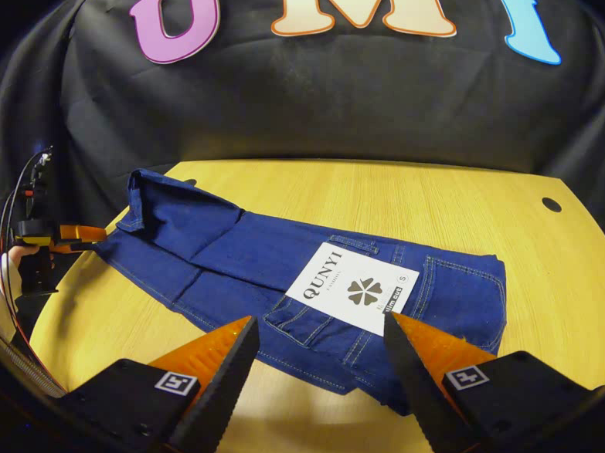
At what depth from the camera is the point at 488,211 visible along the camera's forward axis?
0.372 m

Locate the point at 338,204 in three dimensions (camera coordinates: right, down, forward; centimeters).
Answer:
(6.5, -4.6, 44.5)

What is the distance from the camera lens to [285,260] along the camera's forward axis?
0.344m

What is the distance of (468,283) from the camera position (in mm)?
228

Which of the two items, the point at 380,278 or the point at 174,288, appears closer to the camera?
the point at 380,278

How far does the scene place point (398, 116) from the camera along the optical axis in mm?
460

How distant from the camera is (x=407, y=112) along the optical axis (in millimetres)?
446

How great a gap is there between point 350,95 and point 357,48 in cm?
12.3

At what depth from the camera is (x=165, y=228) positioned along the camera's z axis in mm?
386

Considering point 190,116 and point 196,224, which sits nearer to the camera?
point 196,224

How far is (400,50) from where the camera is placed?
0.344 meters

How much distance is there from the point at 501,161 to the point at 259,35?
26.01 inches

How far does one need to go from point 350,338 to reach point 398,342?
0.110 meters

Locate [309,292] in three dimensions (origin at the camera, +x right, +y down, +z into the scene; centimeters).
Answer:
(0.7, 8.5, 27.1)

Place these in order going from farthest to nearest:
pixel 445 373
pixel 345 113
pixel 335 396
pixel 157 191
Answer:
pixel 345 113 → pixel 157 191 → pixel 335 396 → pixel 445 373

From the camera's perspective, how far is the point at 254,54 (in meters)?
0.408

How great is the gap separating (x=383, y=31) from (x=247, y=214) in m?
0.492
